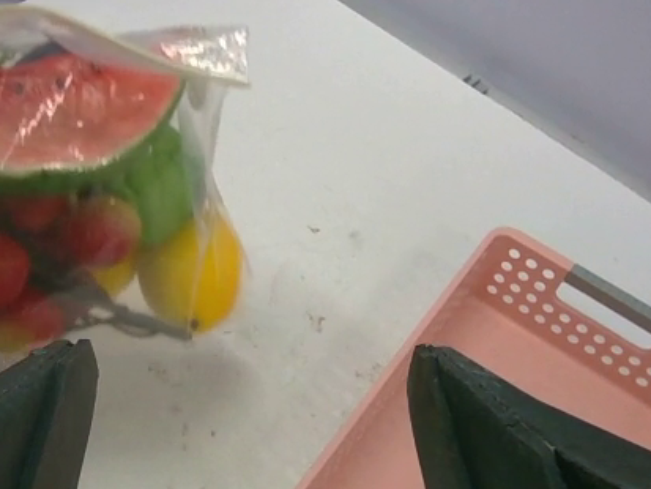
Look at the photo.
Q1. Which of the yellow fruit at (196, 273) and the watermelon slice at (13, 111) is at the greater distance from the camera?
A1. I'd go with the yellow fruit.

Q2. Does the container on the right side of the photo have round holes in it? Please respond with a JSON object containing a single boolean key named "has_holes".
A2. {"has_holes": true}

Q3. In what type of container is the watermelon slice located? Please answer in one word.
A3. Bag

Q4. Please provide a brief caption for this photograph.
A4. Bagged produce beside a pink basket

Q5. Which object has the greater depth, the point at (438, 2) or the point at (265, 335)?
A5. The point at (438, 2) is more distant.

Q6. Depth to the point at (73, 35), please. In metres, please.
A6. It's roughly 0.264 meters from the lens.

